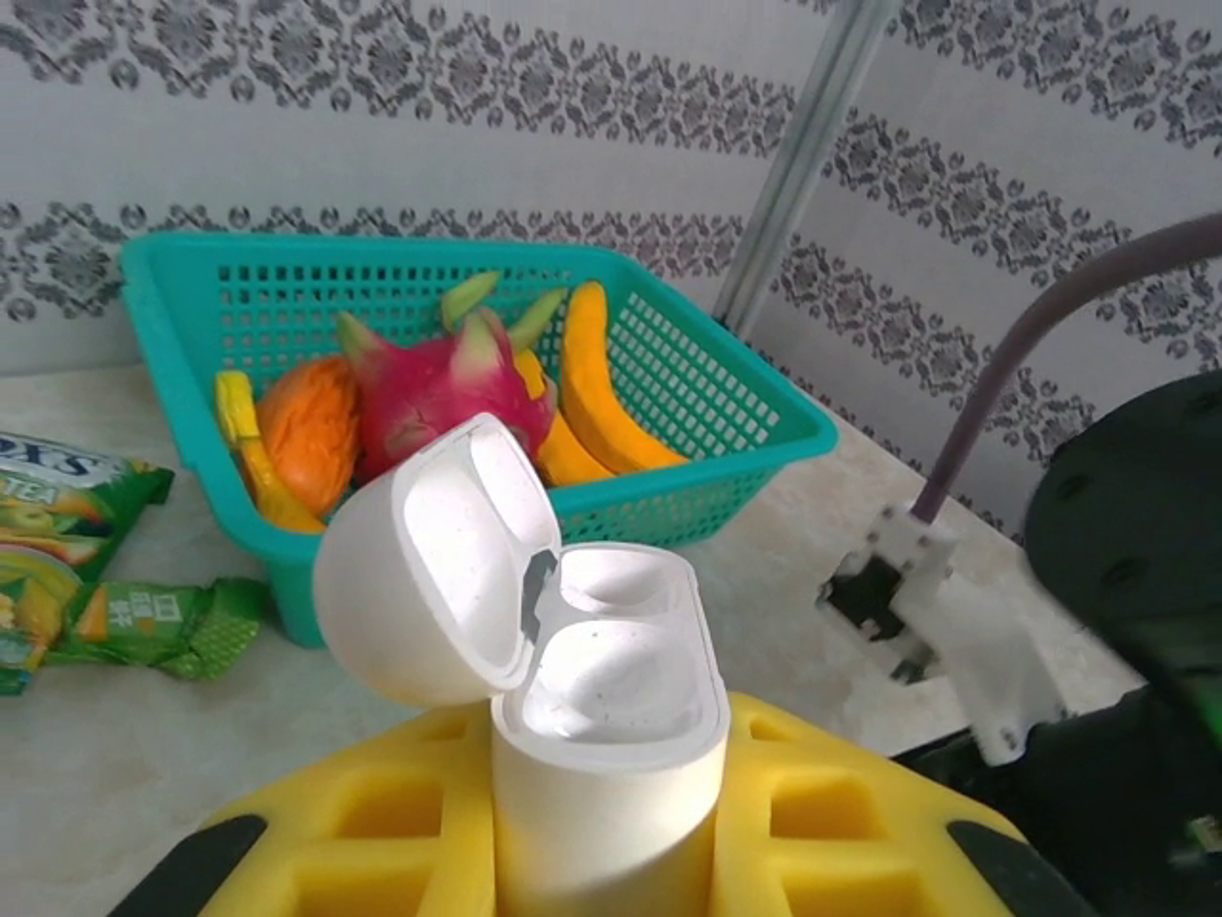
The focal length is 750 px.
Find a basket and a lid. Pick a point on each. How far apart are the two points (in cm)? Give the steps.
Basket: pixel (218, 300), depth ≈ 43.5 cm
Lid: pixel (434, 562), depth ≈ 6.2 cm
Difference in the image plane ≈ 23.2 cm
Depth difference = 43.5 - 6.2 = 37.3 cm
Distance = √(difference in the image plane² + depth difference²) = √(23.2² + 37.3²) = 43.9 cm
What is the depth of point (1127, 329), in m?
0.609
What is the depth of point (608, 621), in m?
0.077
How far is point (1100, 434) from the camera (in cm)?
15.5
